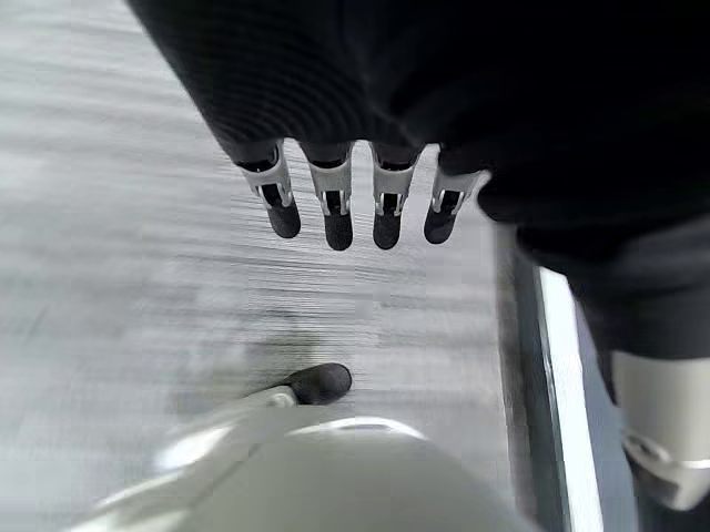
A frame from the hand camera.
Which one's nearer, the spot at <26, 396> or the spot at <382, 88>? Answer in a sentence.
In the comparison between the spot at <26, 396> and the spot at <382, 88>, the closer to the camera is the spot at <382, 88>.
What is the depth value of the spot at <472, 327>? Answer in a sentence.
Seen from the camera, the spot at <472, 327> lies at a depth of 592 millimetres.
how far apart the spot at <26, 396> and the spot at <437, 302>
Answer in a sentence.
The straight-line distance between the spot at <26, 396> and the spot at <437, 302> is 633 millimetres.
So how far is the spot at <345, 103> from the spot at <411, 109>? Answer in a sentence.
Measured point to point, the spot at <345, 103> and the spot at <411, 109> are 16 millimetres apart.
what depth is the spot at <437, 302> at
Answer in a sentence.
Measured from the camera, the spot at <437, 302> is 597 millimetres away.
So how far away from us is the spot at <411, 109> in this picture? Answer in a sentence.
The distance from the camera to the spot at <411, 109> comes out to 63 millimetres.
Need depth of the spot at <345, 103> from the camera. Answer in a sentence.
The range from the camera to the spot at <345, 103> is 72 millimetres.
